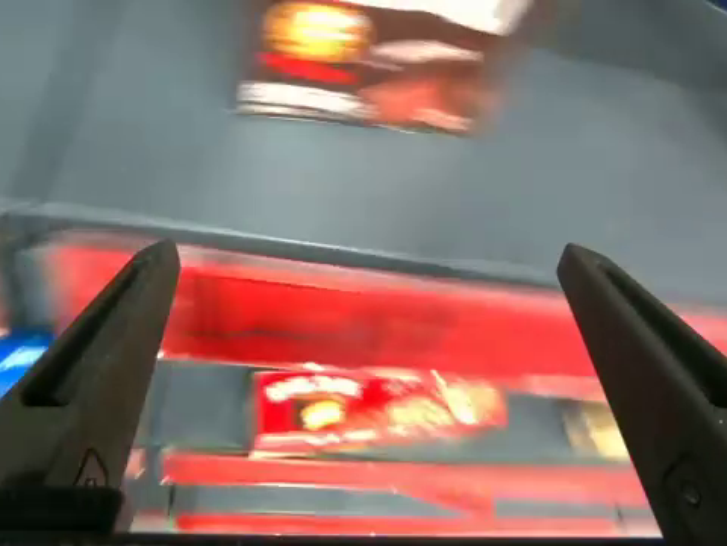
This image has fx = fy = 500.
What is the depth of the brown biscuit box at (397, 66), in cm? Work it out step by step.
Physical size: about 8.7 cm
Opposite edges: (249, 66), (492, 66)
Size in the image = 492 - 249 = 243 px
Depth = focal length * physical size / size in the image = 500 * 8.7 / 243 = 17.9 cm
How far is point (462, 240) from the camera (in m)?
0.184
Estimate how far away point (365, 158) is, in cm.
19.2
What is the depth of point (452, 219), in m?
0.188
